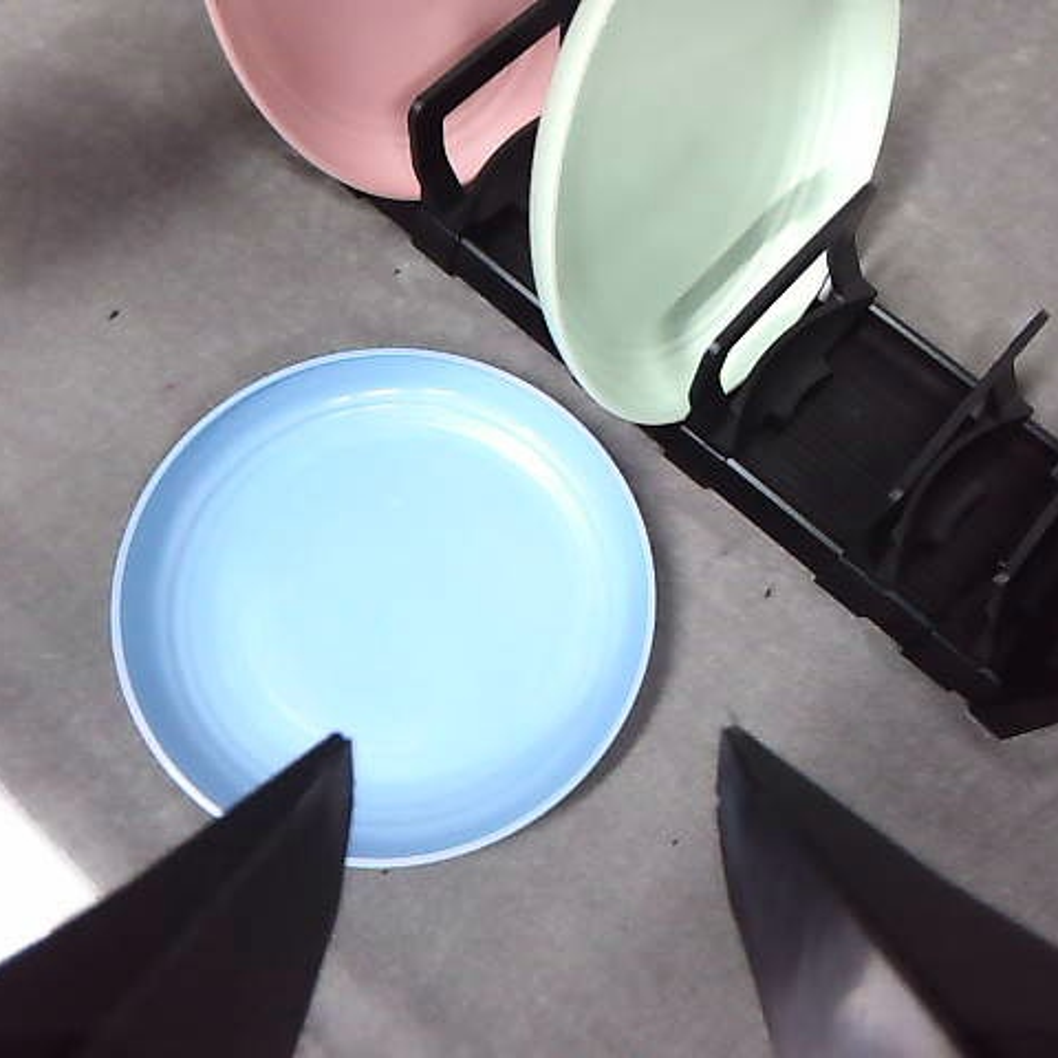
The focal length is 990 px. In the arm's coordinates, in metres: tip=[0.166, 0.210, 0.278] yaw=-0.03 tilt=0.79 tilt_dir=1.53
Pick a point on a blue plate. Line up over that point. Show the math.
Blue plate: pixel (391, 552)
Where the gripper would land: (520, 898)
Offset right in the image: about -0.055 m
Offset up in the image: about 0.128 m
Image right, in the arm's axes = (cos(yaw), sin(yaw)) = (cos(-0.03), sin(-0.03)) = (1.000, -0.030)
Image up, in the arm's axes = (-sin(yaw), cos(yaw)) = (0.030, 1.000)
Move = offset right * image right + offset up * image up = -0.055 * (1.000, -0.030) + 0.128 * (0.030, 1.000) = (-0.051, 0.130) m
Target = tip + move = (0.166, 0.210) + (-0.051, 0.130) = (0.115, 0.340) m
Distance to move = sqrt((-0.051)^2 + 0.130^2) = 0.140 m
Lined up before the move (within 0.02 m)? 0.140 >= 0.02, so no
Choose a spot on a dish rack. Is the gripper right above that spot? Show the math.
Dish rack: pixel (992, 541)
Where the gripper would land: (520, 898)
Offset right in the image: about 0.191 m
Offset up in the image: about 0.140 m
Image right, in the arm's axes = (cos(yaw), sin(yaw)) = (cos(-0.03), sin(-0.03)) = (1.000, -0.030)
Image up, in the arm's axes = (-sin(yaw), cos(yaw)) = (0.030, 1.000)
Move = offset right * image right + offset up * image up = 0.191 * (1.000, -0.030) + 0.140 * (0.030, 1.000) = (0.195, 0.134) m
Target = tip + move = (0.166, 0.210) + (0.195, 0.134) = (0.361, 0.344) m
Distance to move = sqrt(0.195^2 + 0.134^2) = 0.237 m
Lined up (within 0.02 m)? 0.237 >= 0.02, so no
